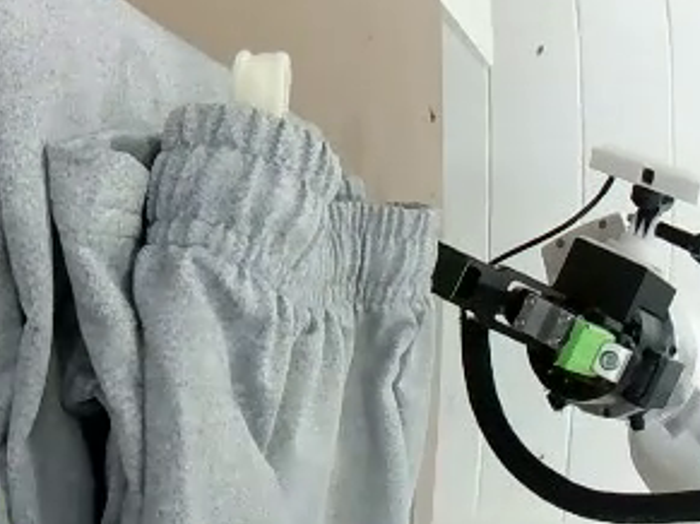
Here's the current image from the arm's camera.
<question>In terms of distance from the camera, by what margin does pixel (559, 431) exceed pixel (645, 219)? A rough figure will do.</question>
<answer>133 centimetres.</answer>
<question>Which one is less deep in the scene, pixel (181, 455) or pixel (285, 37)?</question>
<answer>Pixel (181, 455) is closer.</answer>
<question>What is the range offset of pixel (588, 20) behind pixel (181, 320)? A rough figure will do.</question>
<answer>Around 148 centimetres, I think.</answer>
